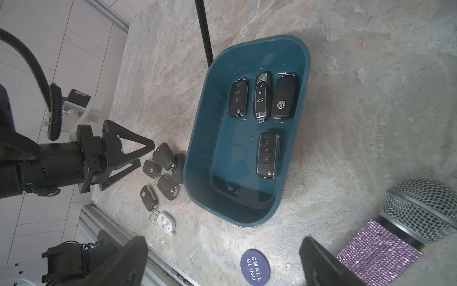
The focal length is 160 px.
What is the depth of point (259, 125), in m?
0.285
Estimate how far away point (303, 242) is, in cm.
9.0
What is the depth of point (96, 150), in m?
0.239
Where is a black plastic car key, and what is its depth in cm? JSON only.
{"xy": [162, 155], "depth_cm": 38.4}
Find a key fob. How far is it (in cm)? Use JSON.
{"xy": [286, 88], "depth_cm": 25.1}
